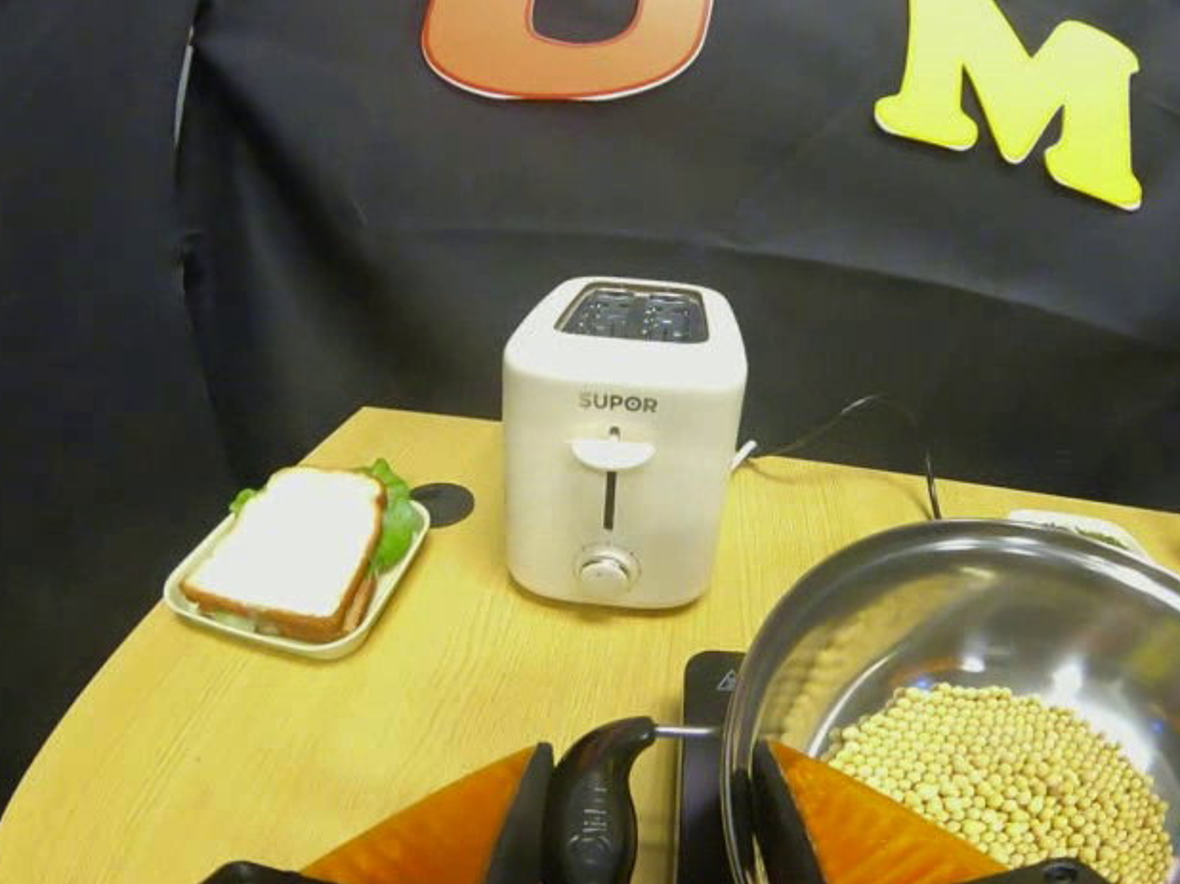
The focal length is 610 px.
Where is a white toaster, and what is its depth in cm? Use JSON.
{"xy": [627, 367], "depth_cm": 26.2}
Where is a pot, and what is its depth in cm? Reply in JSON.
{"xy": [967, 600], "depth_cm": 23.7}
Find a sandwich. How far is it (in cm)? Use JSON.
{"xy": [287, 571], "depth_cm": 27.2}
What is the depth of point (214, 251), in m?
0.425
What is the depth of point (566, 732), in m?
0.261
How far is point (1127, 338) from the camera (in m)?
0.531
